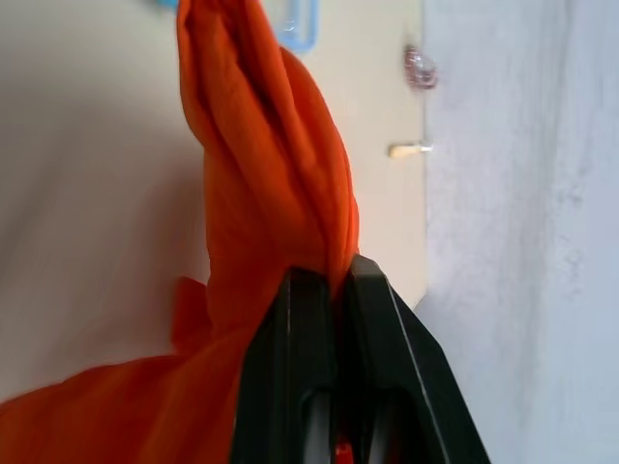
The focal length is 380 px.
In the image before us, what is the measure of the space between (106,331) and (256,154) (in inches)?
6.14

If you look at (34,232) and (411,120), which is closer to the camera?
(34,232)

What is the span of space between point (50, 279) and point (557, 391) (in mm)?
794

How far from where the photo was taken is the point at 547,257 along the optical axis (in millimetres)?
616

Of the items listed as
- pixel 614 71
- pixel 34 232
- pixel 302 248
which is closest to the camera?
pixel 302 248

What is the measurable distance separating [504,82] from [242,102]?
618mm

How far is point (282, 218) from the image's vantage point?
84 millimetres

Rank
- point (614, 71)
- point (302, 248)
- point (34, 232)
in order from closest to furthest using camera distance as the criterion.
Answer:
point (302, 248)
point (34, 232)
point (614, 71)

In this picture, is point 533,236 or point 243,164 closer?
point 243,164

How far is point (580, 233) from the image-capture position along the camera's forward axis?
1.912 ft

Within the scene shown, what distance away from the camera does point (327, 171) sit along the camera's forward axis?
0.278 feet

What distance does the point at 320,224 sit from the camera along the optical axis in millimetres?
82

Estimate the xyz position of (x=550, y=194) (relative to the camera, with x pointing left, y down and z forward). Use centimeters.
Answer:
(-38.6, -5.8, 58.9)

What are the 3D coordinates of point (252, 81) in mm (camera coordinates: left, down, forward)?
(12, -35, 89)

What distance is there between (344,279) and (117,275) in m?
0.160

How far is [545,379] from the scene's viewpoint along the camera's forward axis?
67.0 centimetres

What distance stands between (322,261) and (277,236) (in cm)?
1.3

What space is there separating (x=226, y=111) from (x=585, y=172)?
0.643 metres

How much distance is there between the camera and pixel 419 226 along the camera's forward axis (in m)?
0.667

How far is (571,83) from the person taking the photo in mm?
534

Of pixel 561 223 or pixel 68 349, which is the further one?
pixel 561 223

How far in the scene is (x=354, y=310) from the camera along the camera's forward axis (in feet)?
0.228

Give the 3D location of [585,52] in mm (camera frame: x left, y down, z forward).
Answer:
(-386, -246, 516)
